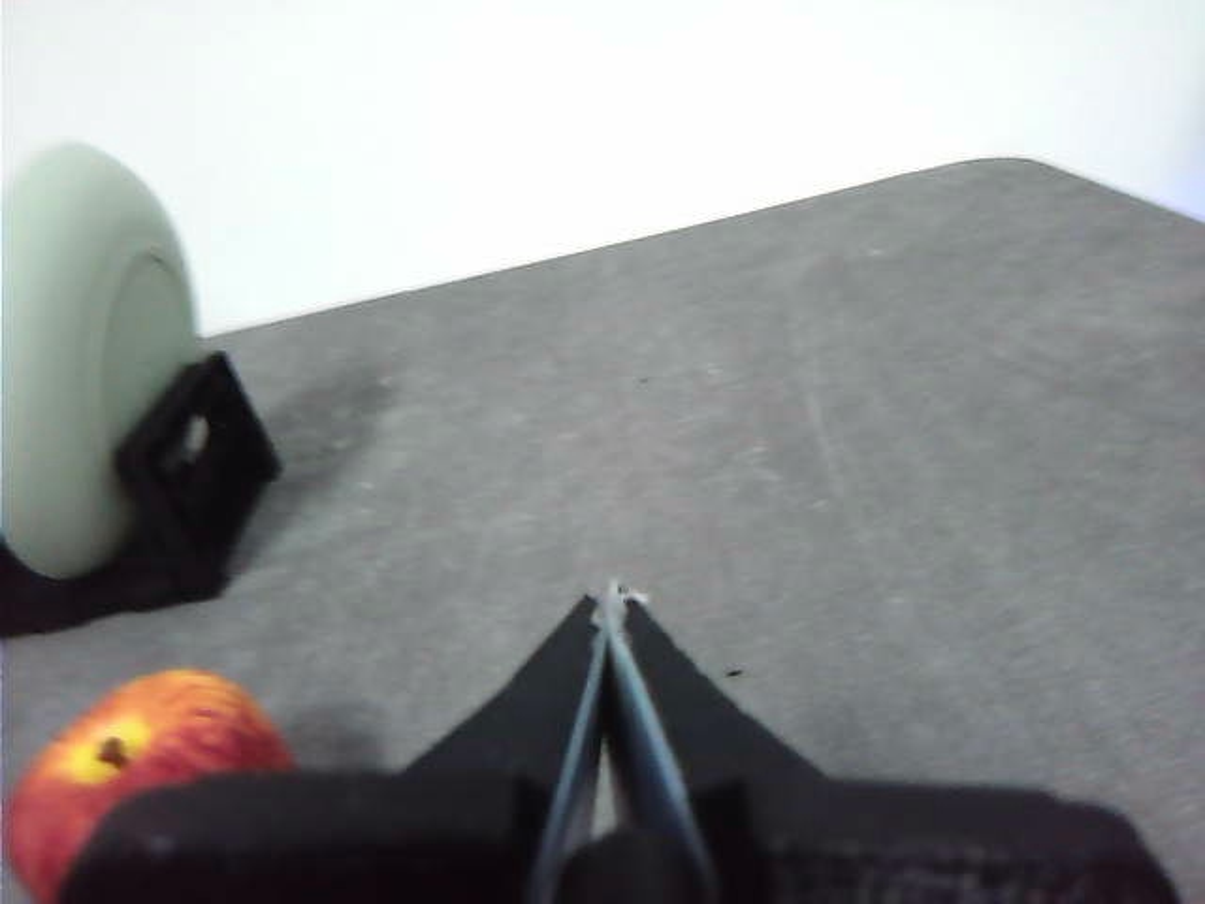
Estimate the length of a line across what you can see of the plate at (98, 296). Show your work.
Real size ≈ 17.8 cm
Edges: (100, 153), (100, 564)
Apparent size = 564 - 153 = 411 px
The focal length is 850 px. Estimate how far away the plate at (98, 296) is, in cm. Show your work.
Depth = focal length · real size / apparent size = 850 · 17.8 / 411 = 36.8 cm
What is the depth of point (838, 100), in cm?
69.7
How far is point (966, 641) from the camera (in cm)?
28.6
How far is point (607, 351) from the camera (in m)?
0.549
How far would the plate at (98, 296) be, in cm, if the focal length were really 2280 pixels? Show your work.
Depth = focal length · real size / apparent size = 2280 · 17.8 / 411 = 98.7 cm
